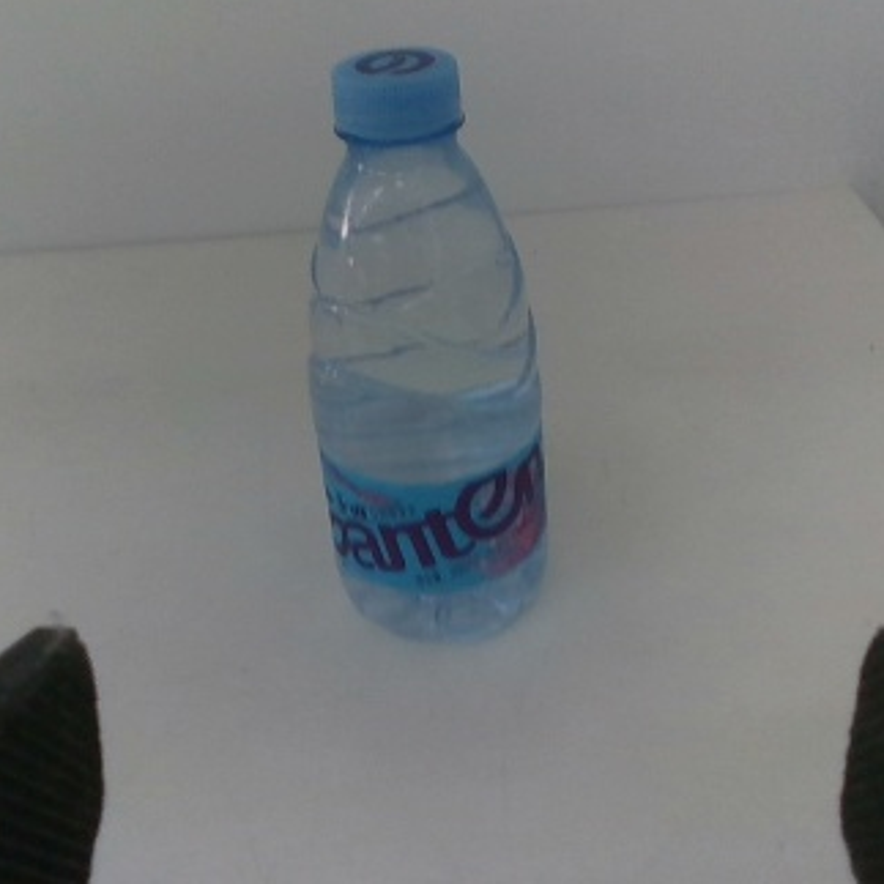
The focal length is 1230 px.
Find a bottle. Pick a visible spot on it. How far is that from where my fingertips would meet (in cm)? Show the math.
Where the fingertips would meet: at (467, 731), depth ≈ 11.9 cm
Bottle: at (422, 327), depth ≈ 31.7 cm
Forward = object depth - fingertip depth = 31.7 - 11.9 = 19.8 cm
Right of the fingertips ≈ 0.1 cm
Down from the fingertips ≈ -5.0 cm
Straight-line distance = √(forward² + right² + down²) = √(19.8² + 0.1² + (-5.0)²) = 20.4 cm
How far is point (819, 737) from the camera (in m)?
0.326
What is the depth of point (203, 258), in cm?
61.9
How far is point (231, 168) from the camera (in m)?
0.627
